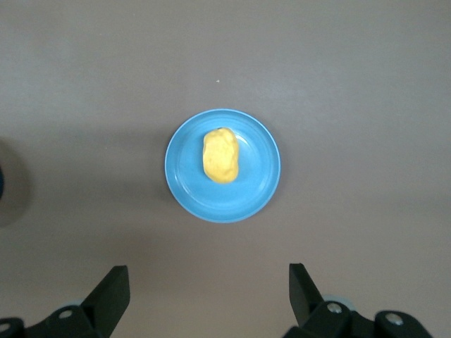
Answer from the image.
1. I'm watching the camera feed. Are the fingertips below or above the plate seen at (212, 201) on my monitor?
below
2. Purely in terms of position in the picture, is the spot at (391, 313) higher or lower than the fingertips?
lower
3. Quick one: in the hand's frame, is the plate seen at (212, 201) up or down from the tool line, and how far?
3.4 centimetres down
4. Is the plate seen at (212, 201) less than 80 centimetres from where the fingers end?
yes
